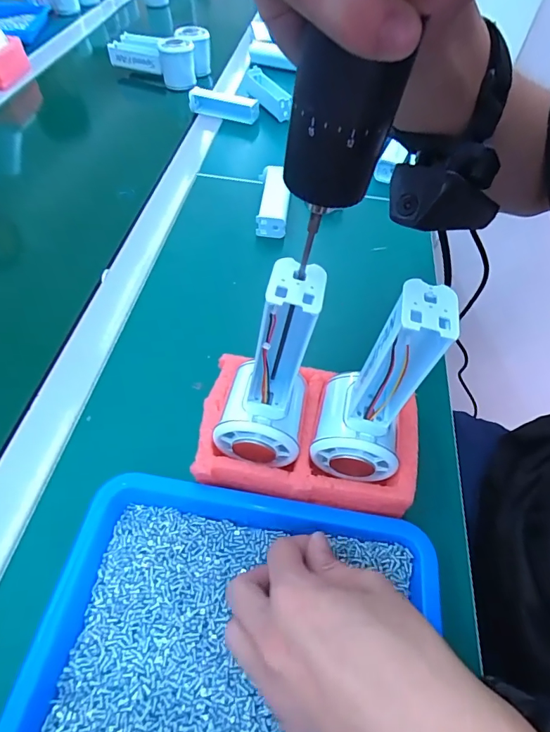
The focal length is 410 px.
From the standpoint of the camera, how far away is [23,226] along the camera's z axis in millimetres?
1159

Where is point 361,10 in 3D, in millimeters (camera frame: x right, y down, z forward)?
(20, -82, 96)

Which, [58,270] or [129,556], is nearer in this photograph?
[129,556]

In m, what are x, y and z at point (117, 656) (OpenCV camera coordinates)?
(-0.089, 0.164, 0.233)

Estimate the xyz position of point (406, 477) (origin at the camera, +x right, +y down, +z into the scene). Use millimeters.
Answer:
(84, 71, 263)

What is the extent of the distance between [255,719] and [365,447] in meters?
0.154

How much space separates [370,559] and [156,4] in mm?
1359

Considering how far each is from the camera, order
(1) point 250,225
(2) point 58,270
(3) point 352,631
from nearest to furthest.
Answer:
(3) point 352,631, (1) point 250,225, (2) point 58,270

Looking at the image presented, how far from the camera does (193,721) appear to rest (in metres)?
0.217

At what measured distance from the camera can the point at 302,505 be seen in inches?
10.51

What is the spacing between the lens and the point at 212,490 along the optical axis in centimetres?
26.9

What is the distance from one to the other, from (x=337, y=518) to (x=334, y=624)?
0.299 ft

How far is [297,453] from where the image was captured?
0.884ft

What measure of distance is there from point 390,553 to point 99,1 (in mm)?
1373

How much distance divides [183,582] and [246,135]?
2.000ft

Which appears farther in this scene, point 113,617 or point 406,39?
point 113,617

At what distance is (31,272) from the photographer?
4.026ft

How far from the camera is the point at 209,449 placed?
26.9cm

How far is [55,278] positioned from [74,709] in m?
1.298

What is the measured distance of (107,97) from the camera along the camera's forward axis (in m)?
1.158

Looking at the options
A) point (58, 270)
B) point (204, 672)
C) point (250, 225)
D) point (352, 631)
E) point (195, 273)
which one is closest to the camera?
point (352, 631)

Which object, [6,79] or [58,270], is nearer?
[6,79]

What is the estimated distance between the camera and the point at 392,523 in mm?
263
